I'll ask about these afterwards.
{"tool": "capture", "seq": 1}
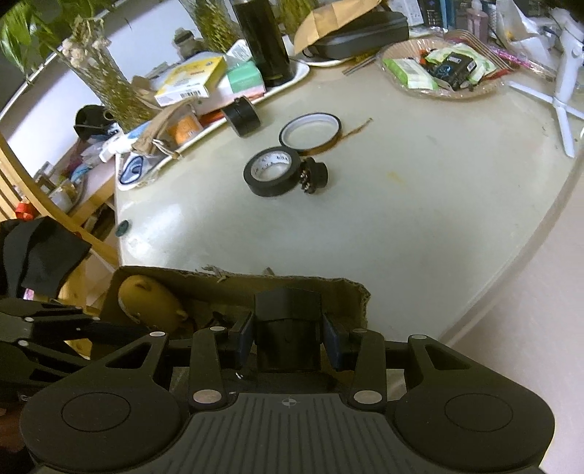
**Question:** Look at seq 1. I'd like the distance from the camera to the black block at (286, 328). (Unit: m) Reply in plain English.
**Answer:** The camera is 0.123 metres from the black block at (286, 328).

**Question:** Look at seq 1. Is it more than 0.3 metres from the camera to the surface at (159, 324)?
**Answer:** no

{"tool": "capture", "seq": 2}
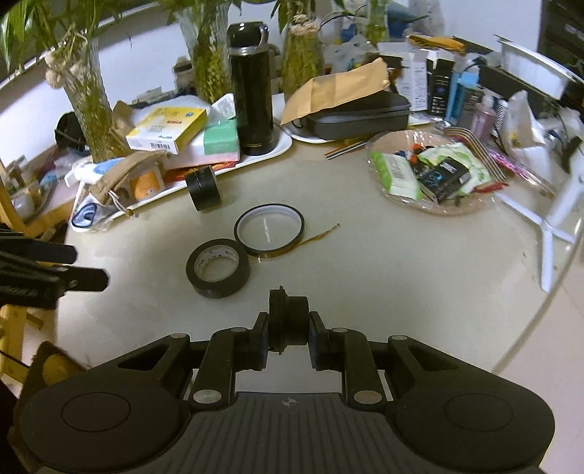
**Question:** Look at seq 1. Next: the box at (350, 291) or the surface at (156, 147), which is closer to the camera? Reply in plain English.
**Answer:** Closer: the box at (350, 291)

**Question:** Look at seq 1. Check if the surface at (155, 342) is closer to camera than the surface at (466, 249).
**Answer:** yes

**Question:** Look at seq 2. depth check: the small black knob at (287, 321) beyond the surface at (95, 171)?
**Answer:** no

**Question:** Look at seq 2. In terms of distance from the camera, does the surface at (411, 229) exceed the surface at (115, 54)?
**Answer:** no

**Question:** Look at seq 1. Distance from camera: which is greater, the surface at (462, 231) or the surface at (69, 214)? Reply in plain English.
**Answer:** It's the surface at (69, 214).

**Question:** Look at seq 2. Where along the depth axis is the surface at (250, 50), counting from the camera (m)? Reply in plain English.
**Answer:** It's 0.323 metres away.

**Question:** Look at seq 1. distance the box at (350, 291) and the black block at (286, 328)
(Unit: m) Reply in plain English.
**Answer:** approx 0.060 metres

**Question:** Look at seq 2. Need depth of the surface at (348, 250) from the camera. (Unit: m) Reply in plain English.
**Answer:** Roughly 0.327 metres.

